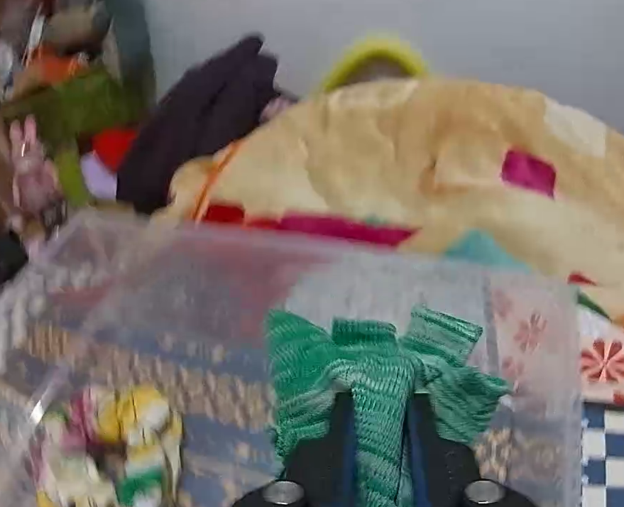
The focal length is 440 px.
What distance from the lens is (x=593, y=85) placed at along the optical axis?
1157 millimetres

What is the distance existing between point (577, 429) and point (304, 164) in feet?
1.880

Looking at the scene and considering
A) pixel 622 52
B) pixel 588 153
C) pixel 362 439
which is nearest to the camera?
pixel 362 439

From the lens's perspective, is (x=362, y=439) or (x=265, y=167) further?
(x=265, y=167)

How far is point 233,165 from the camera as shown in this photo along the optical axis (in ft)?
2.270

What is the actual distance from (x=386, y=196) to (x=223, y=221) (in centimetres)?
22.5

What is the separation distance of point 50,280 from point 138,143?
674 mm

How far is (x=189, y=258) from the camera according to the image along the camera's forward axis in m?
0.217

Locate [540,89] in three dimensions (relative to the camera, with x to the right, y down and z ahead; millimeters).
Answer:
(729, -566, 1243)

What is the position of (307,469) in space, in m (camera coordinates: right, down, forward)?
(-0.002, 0.044, 0.082)

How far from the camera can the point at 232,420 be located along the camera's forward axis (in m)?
0.205

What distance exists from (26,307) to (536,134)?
2.243 feet

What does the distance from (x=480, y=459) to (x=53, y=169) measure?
1.107m

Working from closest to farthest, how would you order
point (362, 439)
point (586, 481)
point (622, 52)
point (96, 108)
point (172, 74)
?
1. point (362, 439)
2. point (586, 481)
3. point (622, 52)
4. point (96, 108)
5. point (172, 74)

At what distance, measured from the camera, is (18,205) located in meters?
0.943

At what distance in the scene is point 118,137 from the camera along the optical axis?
3.447ft

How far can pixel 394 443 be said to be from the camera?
100 millimetres

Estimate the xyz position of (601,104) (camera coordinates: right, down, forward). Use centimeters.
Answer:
(94.2, -53.6, 118.3)

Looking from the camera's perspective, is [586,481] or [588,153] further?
[588,153]

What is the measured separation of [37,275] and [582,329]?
34.3cm

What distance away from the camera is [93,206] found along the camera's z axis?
97.6 centimetres

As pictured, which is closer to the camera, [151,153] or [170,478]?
[170,478]

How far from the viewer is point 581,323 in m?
0.267
